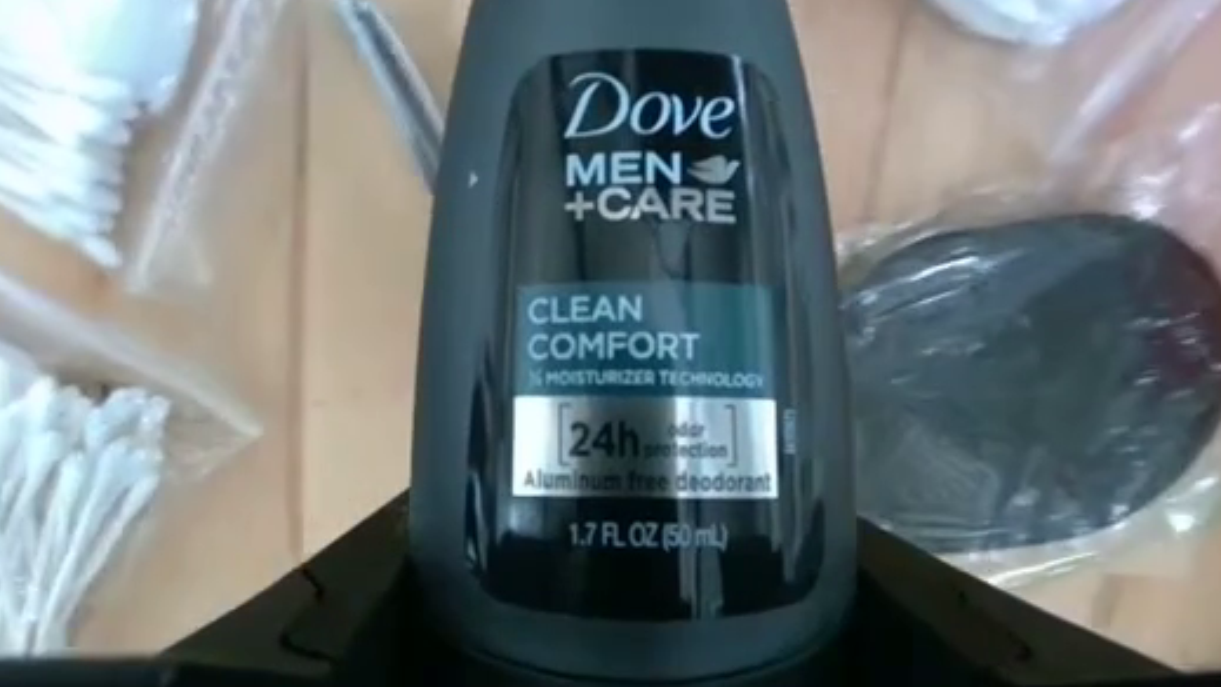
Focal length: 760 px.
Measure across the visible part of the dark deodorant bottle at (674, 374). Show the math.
Physical size: about 4.2 cm
Opposite edges: (419, 374), (845, 374)
Size in the image = 845 - 419 = 426 px
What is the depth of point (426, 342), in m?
0.076
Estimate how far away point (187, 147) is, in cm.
15.8
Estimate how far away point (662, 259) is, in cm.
6.6
